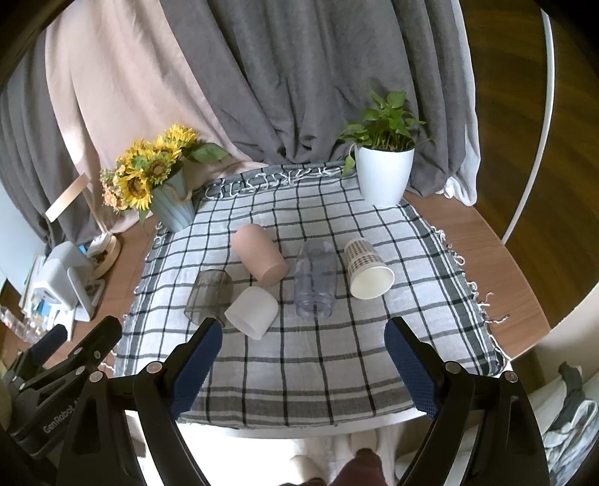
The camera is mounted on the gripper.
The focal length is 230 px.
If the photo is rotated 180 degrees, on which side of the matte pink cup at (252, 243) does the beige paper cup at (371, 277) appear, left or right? Left.
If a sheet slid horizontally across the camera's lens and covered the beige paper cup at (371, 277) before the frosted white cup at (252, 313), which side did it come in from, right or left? Right.
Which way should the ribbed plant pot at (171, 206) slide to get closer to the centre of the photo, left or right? Right.
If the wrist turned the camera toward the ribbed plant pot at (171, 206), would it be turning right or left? Left.
